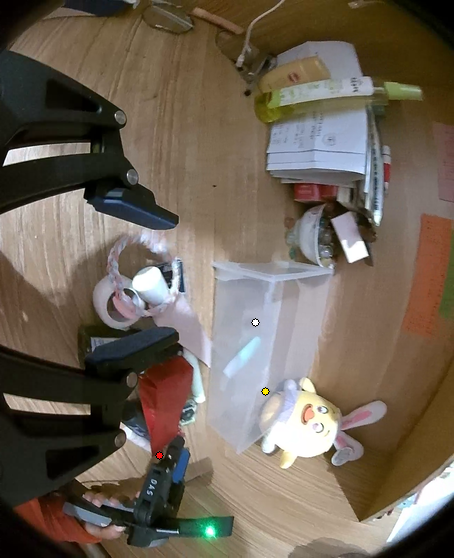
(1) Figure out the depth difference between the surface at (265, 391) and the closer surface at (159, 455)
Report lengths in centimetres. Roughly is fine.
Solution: 19
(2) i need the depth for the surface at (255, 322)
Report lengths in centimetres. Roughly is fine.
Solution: 19
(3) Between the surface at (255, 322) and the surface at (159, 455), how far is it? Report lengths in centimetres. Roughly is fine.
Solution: 21
